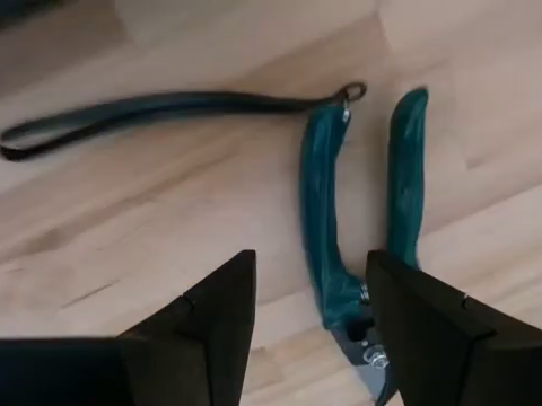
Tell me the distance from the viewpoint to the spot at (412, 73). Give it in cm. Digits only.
13.1
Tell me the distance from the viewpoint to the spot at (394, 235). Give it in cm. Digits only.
14.8
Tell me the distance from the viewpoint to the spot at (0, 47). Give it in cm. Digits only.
11.2
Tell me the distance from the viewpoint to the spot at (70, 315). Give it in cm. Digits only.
15.4
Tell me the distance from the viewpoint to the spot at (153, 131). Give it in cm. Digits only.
12.8
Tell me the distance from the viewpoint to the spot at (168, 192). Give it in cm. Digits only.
13.8
